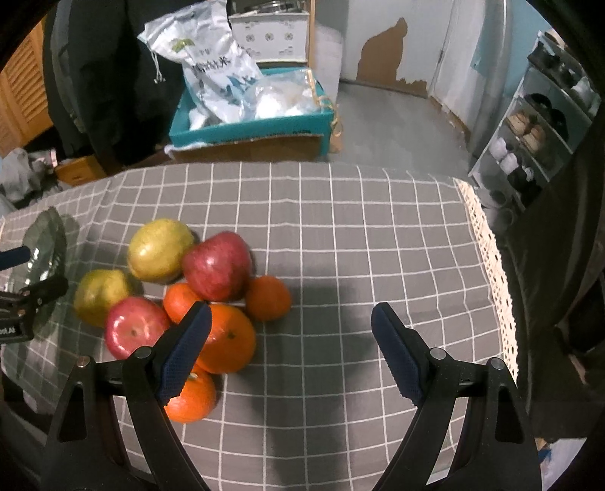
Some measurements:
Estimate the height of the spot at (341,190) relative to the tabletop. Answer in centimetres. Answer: 2
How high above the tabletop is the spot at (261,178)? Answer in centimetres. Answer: 3
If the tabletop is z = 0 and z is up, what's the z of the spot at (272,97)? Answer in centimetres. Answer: 2
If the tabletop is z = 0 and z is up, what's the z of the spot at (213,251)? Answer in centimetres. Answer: 7
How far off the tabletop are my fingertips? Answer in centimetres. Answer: 11
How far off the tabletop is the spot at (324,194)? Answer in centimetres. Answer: 2
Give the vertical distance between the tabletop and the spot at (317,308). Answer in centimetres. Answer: 0
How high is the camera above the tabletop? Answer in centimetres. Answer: 24
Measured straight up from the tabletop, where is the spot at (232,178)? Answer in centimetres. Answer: 3
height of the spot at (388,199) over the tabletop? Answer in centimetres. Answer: 2
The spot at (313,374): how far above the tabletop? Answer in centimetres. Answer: 0
